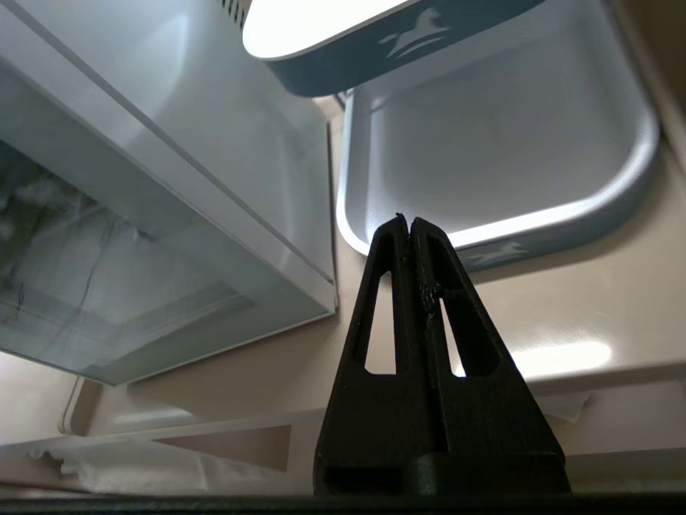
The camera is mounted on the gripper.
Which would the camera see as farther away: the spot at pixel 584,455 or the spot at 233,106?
the spot at pixel 584,455
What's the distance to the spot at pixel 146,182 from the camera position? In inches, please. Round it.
~14 inches
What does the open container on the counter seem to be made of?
It seems to be made of metal, such as tin.
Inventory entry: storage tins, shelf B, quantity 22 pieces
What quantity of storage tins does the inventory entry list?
22 pieces
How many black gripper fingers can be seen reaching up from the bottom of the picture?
Two
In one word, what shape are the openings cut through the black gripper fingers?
Triangular
